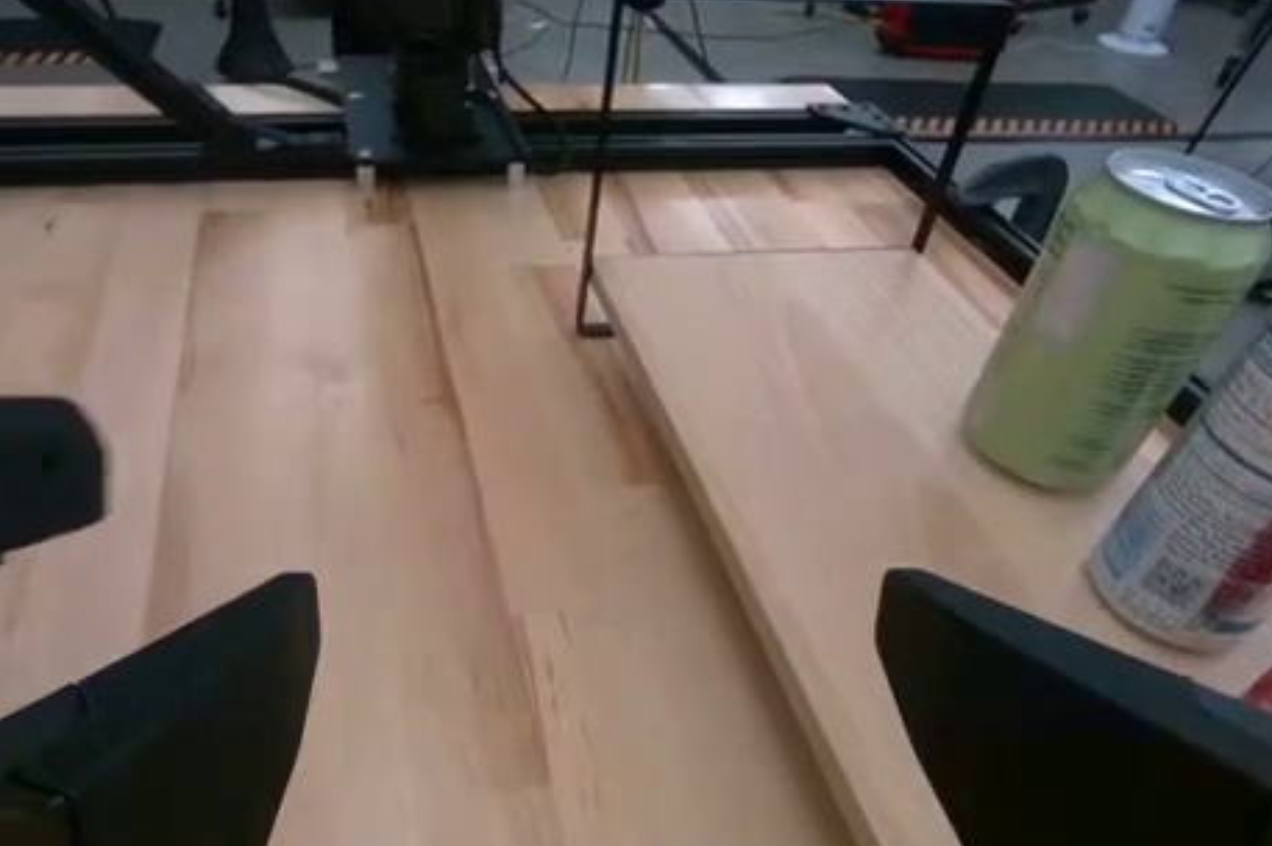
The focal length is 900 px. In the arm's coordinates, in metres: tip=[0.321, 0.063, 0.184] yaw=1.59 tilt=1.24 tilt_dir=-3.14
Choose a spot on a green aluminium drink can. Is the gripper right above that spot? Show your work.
Green aluminium drink can: at (1159, 243)
Spot straight below the gripper: below the image
Error right in the image ≈ 0.205 m
Error up in the image ≈ 0.204 m
Image right, in the arm's axes = (cos(yaw), sin(yaw)) = (cos(1.59), sin(1.59)) = (-0.019, 1.000)
Image up, in the arm's axes = (-sin(yaw), cos(yaw)) = (-1.000, -0.019)
Move = error right × image right + error up × image up = 0.205 × (-0.019, 1.000) + 0.204 × (-1.000, -0.019) = (-0.208, 0.201) m
Goal = tip + move = (0.321, 0.063) + (-0.208, 0.201) = (0.113, 0.264) m
Distance to move = √((-0.208)² + 0.201²) = 0.289 m
Lined up (within 0.02 m)? 0.289 ≥ 0.02, so no
